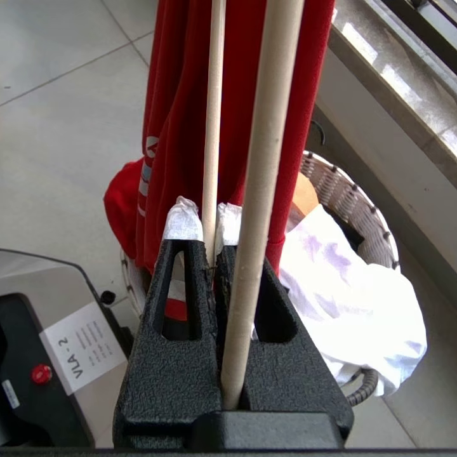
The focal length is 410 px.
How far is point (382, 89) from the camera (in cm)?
73.6
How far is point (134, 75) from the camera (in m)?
1.120
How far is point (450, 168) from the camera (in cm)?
68.4
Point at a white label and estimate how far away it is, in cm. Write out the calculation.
Pixel: (84, 347)
Edges: (64, 317), (98, 378)
Apparent size = sqrt((98 - 64)**2 + (378 - 317)**2) = 70 px
Physical size ~ 10.3 cm
Distance = focal length * physical size / apparent size = 410 * 10.3 / 70 = 60.3 cm
